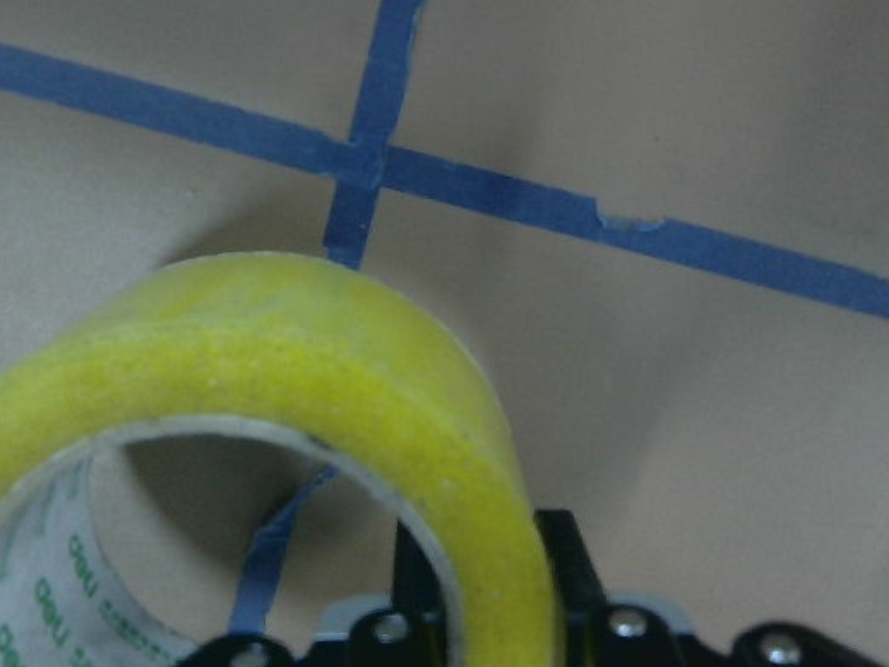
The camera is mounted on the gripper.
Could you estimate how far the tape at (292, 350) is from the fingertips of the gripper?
2.6 inches.
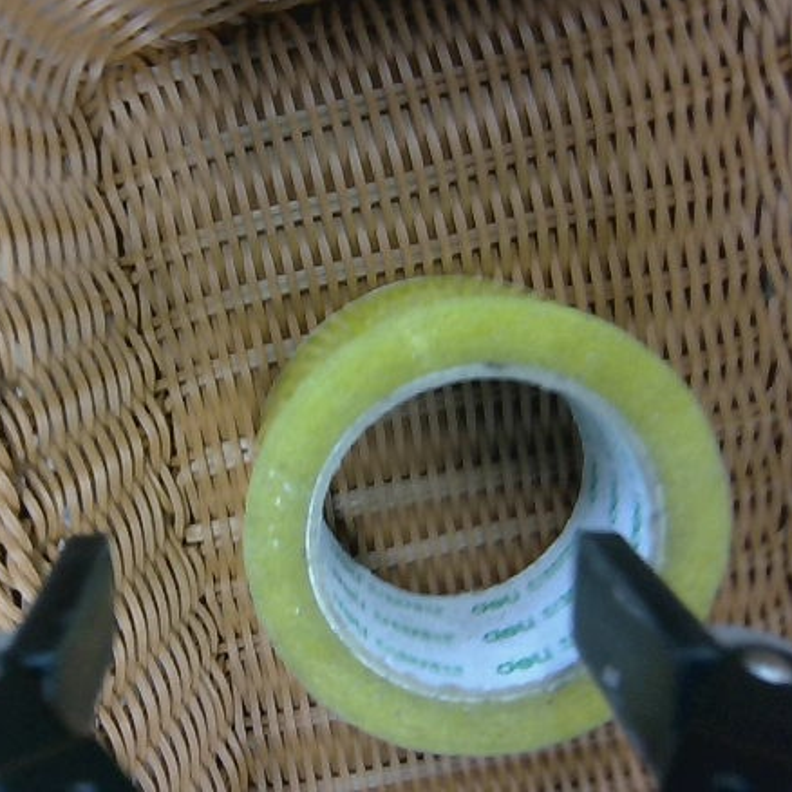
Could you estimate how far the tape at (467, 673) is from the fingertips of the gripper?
2.8 inches.
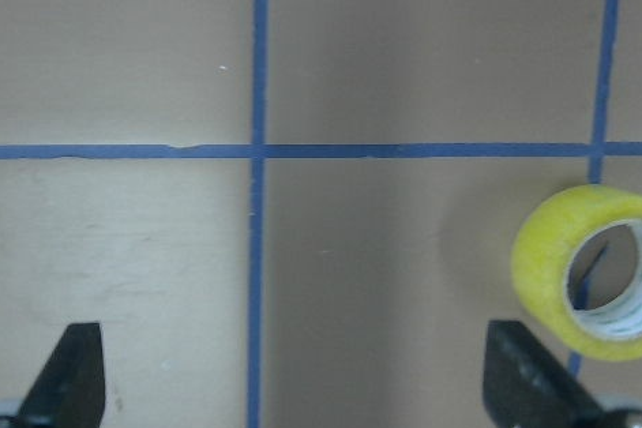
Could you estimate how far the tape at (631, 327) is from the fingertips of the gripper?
14.8 inches.
